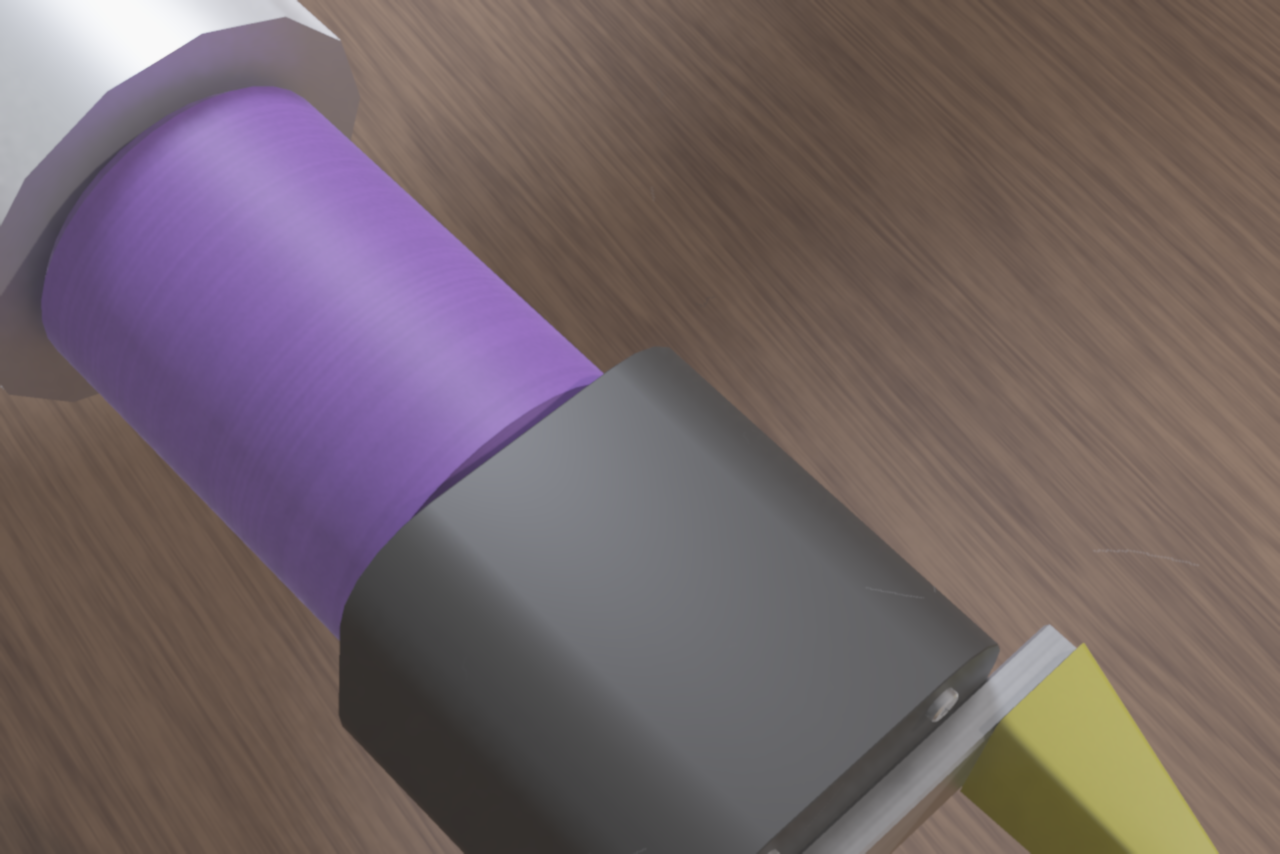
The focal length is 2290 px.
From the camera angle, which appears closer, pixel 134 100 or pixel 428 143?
pixel 134 100

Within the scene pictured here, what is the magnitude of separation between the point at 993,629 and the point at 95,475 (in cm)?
18.4

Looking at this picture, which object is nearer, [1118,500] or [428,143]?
[1118,500]

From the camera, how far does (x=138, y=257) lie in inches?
12.85

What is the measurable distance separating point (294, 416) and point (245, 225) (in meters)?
0.030

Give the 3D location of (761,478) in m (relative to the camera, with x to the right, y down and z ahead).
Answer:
(0.016, 0.007, 0.309)

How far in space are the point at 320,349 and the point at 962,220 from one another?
228 mm

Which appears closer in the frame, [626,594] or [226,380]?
[626,594]

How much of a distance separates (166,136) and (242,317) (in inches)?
1.25

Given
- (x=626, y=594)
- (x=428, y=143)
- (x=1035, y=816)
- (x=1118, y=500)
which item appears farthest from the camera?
(x=428, y=143)

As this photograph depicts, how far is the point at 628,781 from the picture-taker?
28.5cm

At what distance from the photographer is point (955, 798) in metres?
0.428

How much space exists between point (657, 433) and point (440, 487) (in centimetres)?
3.0

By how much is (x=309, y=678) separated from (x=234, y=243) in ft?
0.460

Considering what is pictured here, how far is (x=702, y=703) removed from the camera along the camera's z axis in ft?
0.950

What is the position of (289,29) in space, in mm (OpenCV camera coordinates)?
(-53, -60, 345)

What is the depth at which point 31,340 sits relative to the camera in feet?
1.151

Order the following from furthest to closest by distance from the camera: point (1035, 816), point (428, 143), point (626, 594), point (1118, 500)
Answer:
point (428, 143)
point (1118, 500)
point (1035, 816)
point (626, 594)

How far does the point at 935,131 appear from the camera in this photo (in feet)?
1.720

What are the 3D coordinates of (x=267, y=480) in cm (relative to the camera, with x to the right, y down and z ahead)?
(-5.2, 0.7, 31.9)

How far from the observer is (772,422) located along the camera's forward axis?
47.7 cm

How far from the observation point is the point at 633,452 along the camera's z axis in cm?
30.9

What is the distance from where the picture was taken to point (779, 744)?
288 mm
